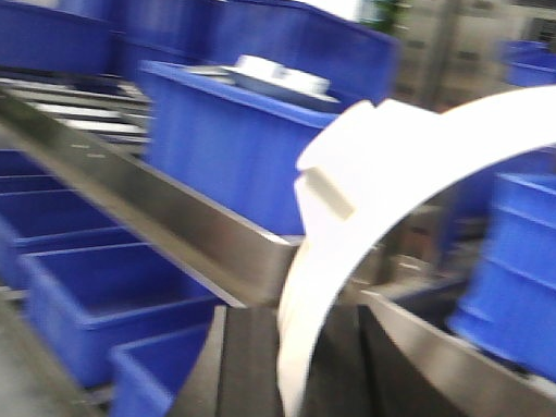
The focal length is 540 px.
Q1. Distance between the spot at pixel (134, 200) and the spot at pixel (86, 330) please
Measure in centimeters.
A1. 39.2 cm

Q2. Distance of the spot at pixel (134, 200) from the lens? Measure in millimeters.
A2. 835 mm

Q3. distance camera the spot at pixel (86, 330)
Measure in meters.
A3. 1.089 m

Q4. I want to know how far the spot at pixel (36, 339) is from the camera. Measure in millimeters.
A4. 1278 mm

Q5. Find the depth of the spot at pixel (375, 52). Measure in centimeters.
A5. 144.3 cm

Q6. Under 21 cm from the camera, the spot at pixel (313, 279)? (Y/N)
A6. Y

